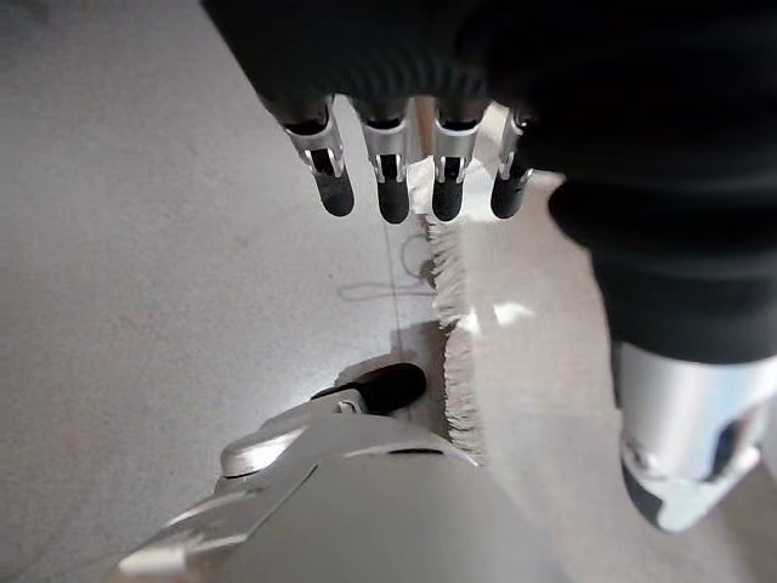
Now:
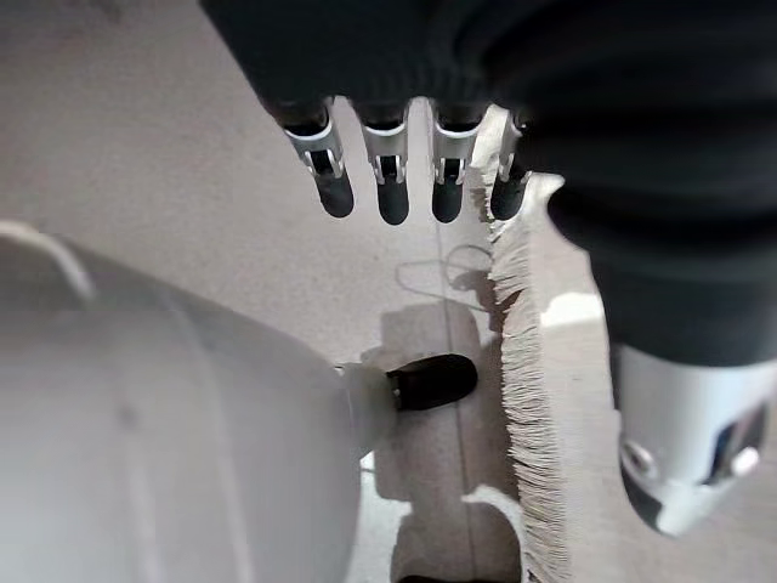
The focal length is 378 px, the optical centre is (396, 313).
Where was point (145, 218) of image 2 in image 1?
[89, 235]
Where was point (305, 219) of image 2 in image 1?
[259, 237]
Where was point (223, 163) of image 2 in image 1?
[172, 180]
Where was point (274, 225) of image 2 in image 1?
[229, 243]
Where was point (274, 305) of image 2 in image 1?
[232, 322]
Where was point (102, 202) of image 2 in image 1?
[41, 218]
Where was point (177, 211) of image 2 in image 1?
[125, 229]
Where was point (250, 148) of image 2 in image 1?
[200, 165]
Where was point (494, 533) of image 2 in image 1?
hidden
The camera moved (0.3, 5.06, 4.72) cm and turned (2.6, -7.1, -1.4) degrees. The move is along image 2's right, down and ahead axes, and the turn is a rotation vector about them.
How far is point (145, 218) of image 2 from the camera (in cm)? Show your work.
In image 1: (89, 235)
Lens distortion: small
With the camera's turn undone = (89, 235) rotated by (-2.6, 7.1, 1.4) degrees = (164, 252)
Parallax in y = 252 - 218 = 34 px
Pixels from centre = 252 - 313 = -61 px
Depth = (focal length · move down - pixels from centre · move ahead) / parallax = (378 · 5.06 - (-61) · 4.72) / 34 = (1912.68 - (-287.92)) / 34 = 2200.6 / 34 = 64.7 cm
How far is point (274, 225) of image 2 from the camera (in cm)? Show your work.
In image 1: (229, 243)
Lens distortion: small
With the camera's turn undone = (229, 243) rotated by (-2.6, 7.1, 1.4) degrees = (285, 260)
Parallax in y = 260 - 225 = 35 px
Pixels from centre = 260 - 313 = -53 px
Depth = (focal length · move down - pixels from centre · move ahead) / parallax = (378 · 5.06 - (-53) · 4.72) / 35 = (1912.68 - (-250.16)) / 35 = 2162.84 / 35 = 61.8 cm
